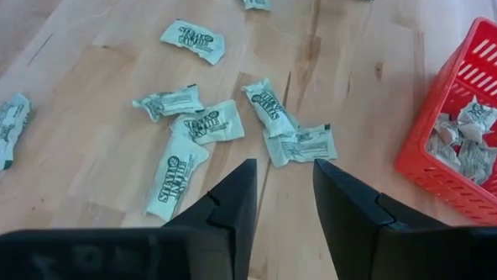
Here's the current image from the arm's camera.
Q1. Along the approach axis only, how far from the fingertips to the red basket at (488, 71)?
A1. 15.4cm

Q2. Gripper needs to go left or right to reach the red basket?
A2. right

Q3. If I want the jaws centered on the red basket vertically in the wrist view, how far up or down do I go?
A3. up 1.6cm

